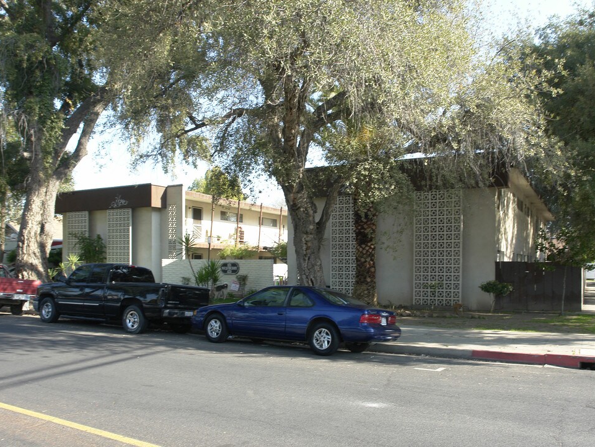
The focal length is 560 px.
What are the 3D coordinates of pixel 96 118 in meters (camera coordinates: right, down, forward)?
(-8.22, -4.27, 23.10)

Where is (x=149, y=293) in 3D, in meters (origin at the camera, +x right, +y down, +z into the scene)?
(-3.74, 1.77, 14.25)

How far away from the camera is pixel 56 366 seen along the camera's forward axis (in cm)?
959

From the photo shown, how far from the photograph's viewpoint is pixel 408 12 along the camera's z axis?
524 inches

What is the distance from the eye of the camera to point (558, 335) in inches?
553

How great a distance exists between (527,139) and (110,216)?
23.8 meters

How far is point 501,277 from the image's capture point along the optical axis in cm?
1993

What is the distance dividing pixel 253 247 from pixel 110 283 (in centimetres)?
2095

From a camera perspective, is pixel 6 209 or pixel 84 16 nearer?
pixel 84 16

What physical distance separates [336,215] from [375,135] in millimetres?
7612

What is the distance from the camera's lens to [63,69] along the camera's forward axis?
2139cm

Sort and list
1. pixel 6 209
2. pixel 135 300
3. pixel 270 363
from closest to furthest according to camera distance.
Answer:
pixel 270 363 → pixel 135 300 → pixel 6 209

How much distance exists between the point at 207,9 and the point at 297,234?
6742 millimetres

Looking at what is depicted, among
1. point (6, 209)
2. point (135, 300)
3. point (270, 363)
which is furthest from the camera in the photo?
point (6, 209)

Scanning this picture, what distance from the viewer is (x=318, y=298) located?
1186 centimetres

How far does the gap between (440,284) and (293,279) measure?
599cm

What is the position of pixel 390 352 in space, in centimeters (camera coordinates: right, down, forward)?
(207, 287, 1254)

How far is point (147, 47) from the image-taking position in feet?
48.8

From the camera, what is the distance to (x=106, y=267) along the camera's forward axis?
1567 centimetres

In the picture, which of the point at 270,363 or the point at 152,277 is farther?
the point at 152,277

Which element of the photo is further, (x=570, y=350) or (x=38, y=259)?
(x=38, y=259)

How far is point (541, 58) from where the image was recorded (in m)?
18.8

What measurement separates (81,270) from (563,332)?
521 inches
